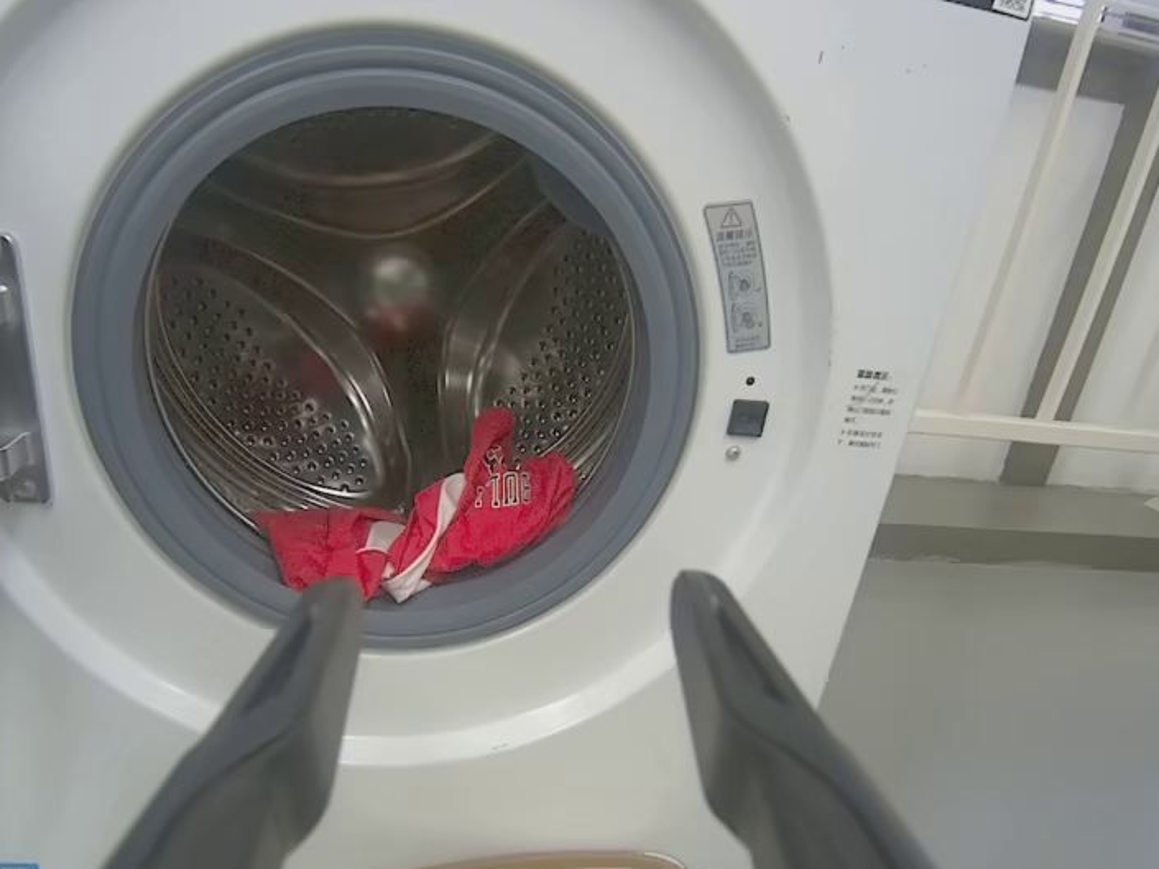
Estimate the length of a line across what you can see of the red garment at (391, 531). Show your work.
Real size ≈ 20.6 cm
Edge pixels: (283, 579), (561, 456)
Size in the image = √((561 − 283)² + (579 − 456)²) = 304 px
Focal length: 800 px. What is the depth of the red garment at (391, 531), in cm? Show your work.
Distance from the camera = focal length × real size / size in the image = 800 × 20.6 / 304 = 54.2 cm
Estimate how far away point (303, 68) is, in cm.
36.7
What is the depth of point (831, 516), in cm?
48.6
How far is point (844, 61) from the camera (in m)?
0.379
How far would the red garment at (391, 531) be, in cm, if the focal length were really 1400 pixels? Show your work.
Distance from the camera = focal length × real size / size in the image = 1400 × 20.6 / 304 = 94.9 cm
